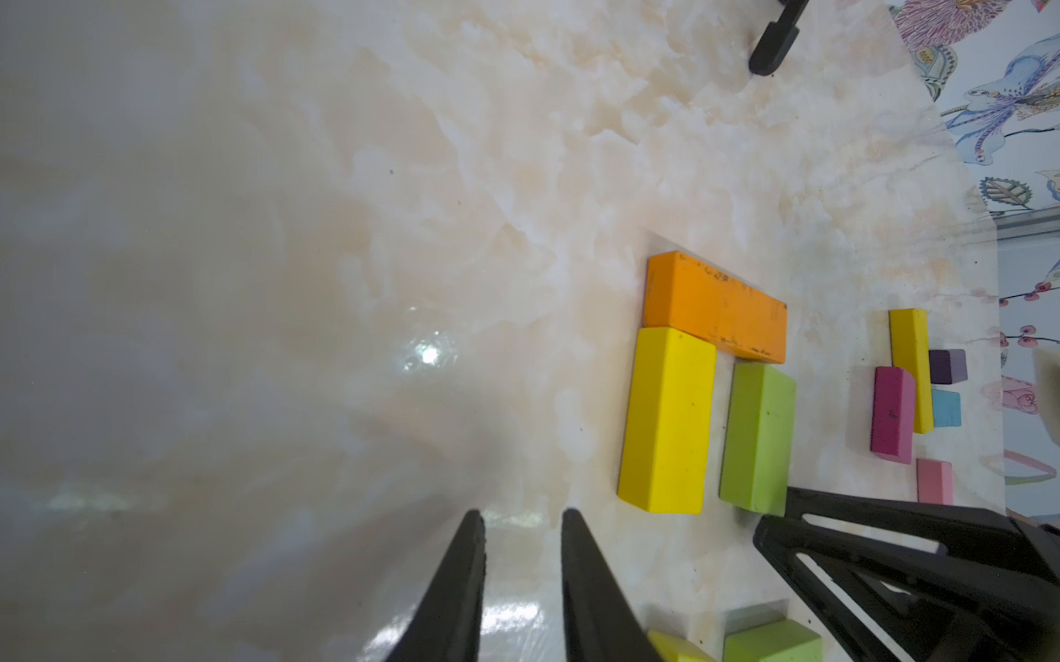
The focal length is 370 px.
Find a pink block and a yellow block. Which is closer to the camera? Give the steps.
Pink block: pixel (896, 384), depth ≈ 26.6 cm
Yellow block: pixel (668, 419), depth ≈ 13.1 cm
Comparison: 13.1 < 26.6
Answer: yellow block
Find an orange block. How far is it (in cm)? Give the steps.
Pixel: (697, 299)
Endpoints: (707, 340), (728, 275)
Apparent size = √((728 − 707)² + (340 − 275)²) = 68 px
Actual size ≈ 2.9 cm
Depth = focal length × actual size / apparent size = 370 × 2.9 / 68 = 15.8 cm
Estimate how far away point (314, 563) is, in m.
0.09
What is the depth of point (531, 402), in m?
0.12
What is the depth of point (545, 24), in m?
0.13
